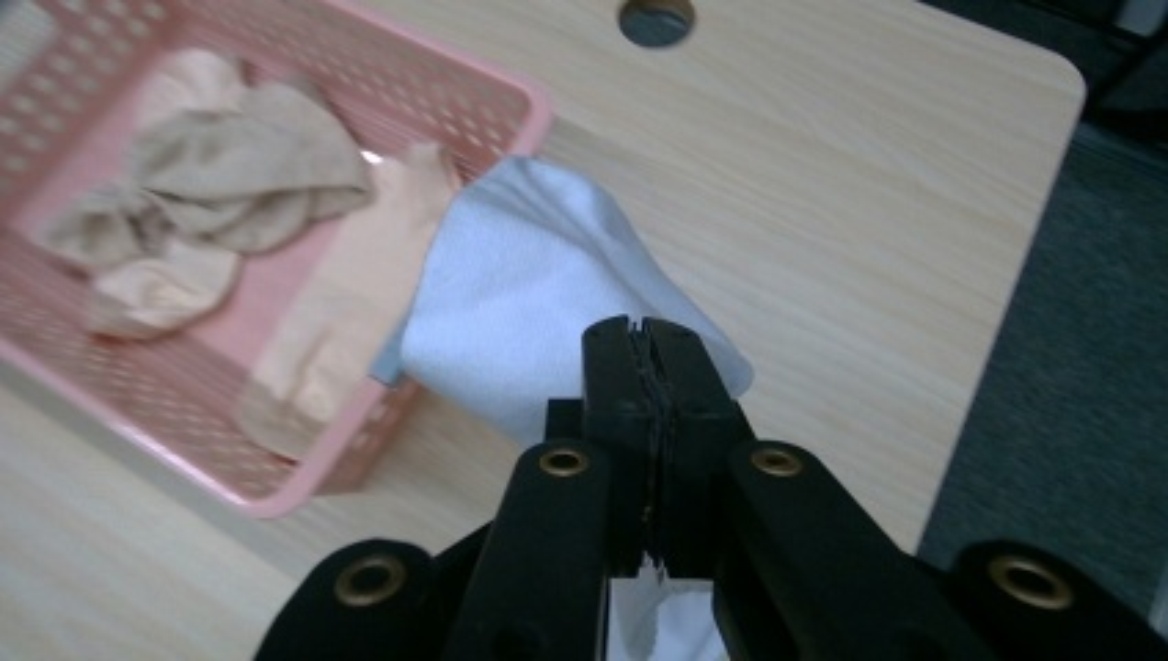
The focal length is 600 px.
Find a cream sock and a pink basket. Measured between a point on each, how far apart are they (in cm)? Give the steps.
Cream sock: at (351, 307), depth: about 32.0 cm
Pink basket: at (411, 92), depth: about 31.8 cm
Difference across the image: about 11.9 cm
Depth difference = 32.0 - 31.8 = 0.2 cm
Straight-line distance = sqrt(difference across the image^2 + depth difference^2) = sqrt(11.9^2 + 0.2^2) = 11.9 cm
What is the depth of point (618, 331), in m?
0.106
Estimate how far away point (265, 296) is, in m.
0.327
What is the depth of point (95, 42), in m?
0.344
